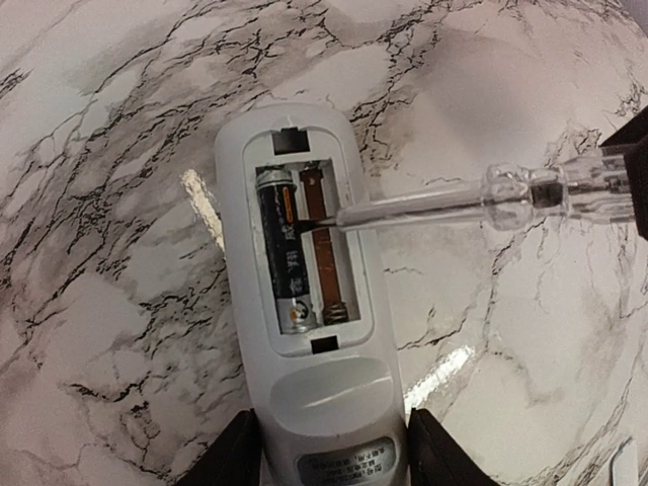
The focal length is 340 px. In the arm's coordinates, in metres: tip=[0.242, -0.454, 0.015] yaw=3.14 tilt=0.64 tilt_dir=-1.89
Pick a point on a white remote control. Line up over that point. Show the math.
White remote control: at (329, 390)
Where the gripper would land: (333, 427)
Error right in the image: about -0.004 m
Error up in the image: about 0.015 m
Image right, in the arm's axes = (cos(yaw), sin(yaw)) = (cos(3.14), sin(3.14)) = (-1.000, 0.002)
Image up, in the arm's axes = (-sin(yaw), cos(yaw)) = (-0.002, -1.000)
Move = error right * image right + error up * image up = -0.004 * (-1.000, 0.002) + 0.015 * (-0.002, -1.000) = (0.004, -0.015) m
Target = tip + move = (0.242, -0.454) + (0.004, -0.015) = (0.246, -0.469) m
Distance to move = sqrt(0.004^2 + (-0.015)^2) = 0.016 m
Lined up to begin with (within 0.02 m)? 0.016 < 0.02, so yes
